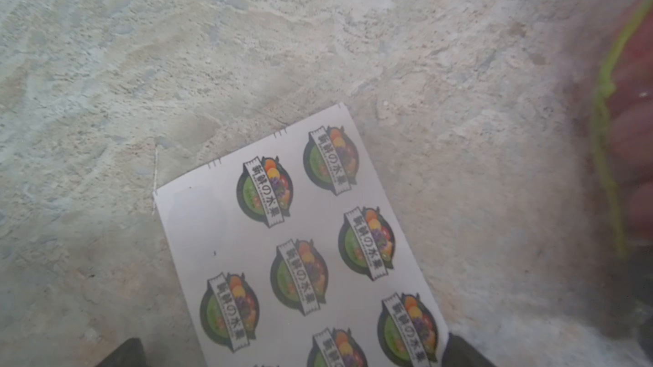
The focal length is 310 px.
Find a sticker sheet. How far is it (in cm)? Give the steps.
Location: (317, 317)
Edges: (198, 334), (415, 262)
Apparent span = √((415 − 198)² + (334 − 262)²) = 229 px
Actual span ≈ 7.3 cm
Depth = focal length × actual span ÷ apparent span = 310 × 7.3 ÷ 229 = 9.9 cm
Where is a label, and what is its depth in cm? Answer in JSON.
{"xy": [353, 216], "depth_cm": 10.3}
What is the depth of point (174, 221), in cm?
10.5
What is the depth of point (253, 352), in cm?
9.5
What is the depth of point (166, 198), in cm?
10.7
